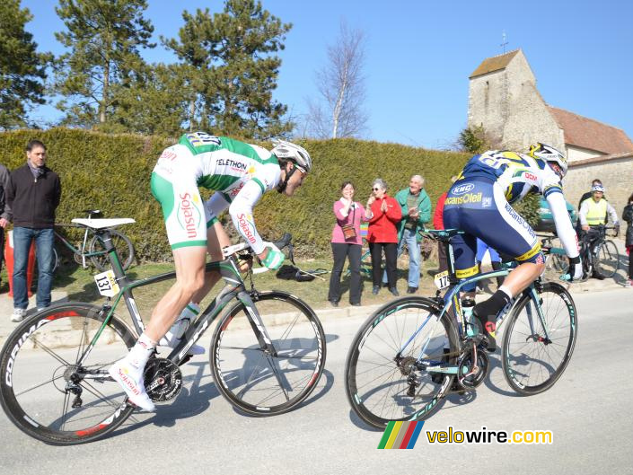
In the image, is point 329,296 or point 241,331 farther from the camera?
point 329,296

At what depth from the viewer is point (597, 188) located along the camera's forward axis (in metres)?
11.0

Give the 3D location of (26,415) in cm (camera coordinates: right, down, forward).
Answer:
(-185, 113, 313)

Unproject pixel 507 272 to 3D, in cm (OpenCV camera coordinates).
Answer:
(154, 28, 398)

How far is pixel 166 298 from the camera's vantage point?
334 centimetres

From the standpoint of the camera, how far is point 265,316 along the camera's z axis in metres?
3.70

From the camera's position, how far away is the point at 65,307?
326cm

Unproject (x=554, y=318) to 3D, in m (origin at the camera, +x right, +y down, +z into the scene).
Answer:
(2.10, 0.71, 4.37)

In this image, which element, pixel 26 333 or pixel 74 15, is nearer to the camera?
pixel 26 333

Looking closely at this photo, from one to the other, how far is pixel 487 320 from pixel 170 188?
8.36 feet

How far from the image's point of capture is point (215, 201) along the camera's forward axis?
4052mm

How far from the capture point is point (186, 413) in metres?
3.71

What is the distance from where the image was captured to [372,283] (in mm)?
9784

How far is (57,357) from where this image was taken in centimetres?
353

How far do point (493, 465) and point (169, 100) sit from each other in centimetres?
2492

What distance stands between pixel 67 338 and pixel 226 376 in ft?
4.16

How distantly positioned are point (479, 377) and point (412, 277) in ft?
17.6

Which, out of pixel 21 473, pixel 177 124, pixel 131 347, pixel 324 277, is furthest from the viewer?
pixel 177 124

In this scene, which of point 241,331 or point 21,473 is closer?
point 21,473

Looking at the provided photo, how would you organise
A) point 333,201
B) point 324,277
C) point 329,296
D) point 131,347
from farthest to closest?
point 333,201, point 324,277, point 329,296, point 131,347

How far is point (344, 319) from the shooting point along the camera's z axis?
7.57m

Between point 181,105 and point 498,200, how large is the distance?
24.4m

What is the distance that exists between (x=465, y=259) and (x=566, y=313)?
1.21 m
